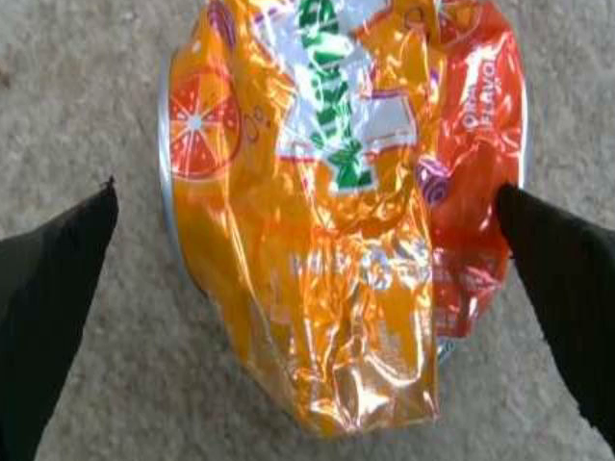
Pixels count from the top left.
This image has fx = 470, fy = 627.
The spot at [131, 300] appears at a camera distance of 13.8cm.
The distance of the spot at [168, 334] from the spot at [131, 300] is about 1.4cm.
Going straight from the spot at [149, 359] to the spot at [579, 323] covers 11.0cm.
